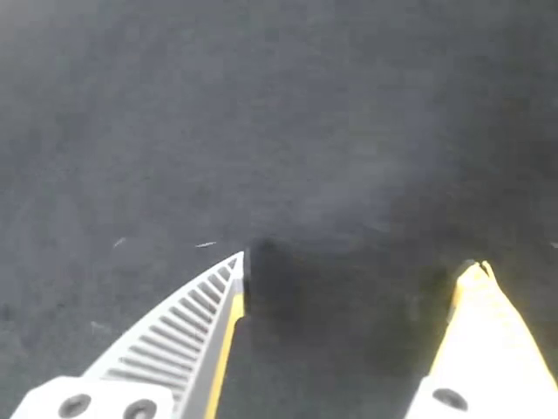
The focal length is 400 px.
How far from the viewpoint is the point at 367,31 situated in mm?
105

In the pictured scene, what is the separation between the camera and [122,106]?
11.1 centimetres

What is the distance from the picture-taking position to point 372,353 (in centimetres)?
13.4

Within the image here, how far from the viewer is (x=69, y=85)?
10.9cm

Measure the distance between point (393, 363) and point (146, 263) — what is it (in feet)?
0.292

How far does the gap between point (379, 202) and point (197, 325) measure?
6.3 centimetres

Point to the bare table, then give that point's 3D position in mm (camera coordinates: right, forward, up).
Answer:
(262, 131), at (-2, 113, 21)

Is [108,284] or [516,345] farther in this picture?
[108,284]

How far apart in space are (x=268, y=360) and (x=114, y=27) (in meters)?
0.111

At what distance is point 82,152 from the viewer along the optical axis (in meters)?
0.115

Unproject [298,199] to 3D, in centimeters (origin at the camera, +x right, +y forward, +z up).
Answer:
(0.9, 11.9, 0.2)

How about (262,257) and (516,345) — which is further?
(262,257)

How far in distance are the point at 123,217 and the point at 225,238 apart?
0.031 m

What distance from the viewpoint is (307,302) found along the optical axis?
0.421 feet

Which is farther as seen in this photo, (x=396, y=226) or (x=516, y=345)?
(x=396, y=226)

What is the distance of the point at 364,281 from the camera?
4.97 inches

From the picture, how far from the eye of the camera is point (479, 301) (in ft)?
0.331

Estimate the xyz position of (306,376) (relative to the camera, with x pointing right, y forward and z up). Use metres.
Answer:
(0.013, 0.136, -0.059)
